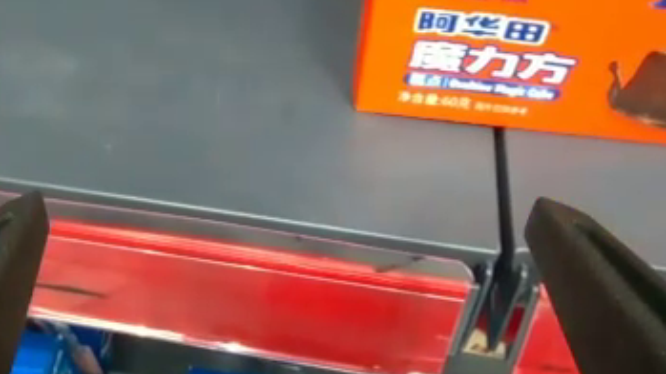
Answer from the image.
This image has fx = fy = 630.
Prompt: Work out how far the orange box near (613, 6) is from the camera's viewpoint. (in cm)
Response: The orange box near (613, 6) sits about 19.5 cm away.

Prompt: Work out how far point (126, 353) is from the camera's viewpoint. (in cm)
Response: Point (126, 353) sits about 58.9 cm away.

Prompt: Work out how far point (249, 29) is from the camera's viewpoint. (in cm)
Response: Point (249, 29) sits about 25.6 cm away.

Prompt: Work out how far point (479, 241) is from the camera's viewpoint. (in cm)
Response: Point (479, 241) sits about 20.3 cm away.

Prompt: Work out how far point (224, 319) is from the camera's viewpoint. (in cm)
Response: Point (224, 319) sits about 21.0 cm away.

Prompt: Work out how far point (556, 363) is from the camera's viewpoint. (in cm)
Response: Point (556, 363) sits about 20.7 cm away.

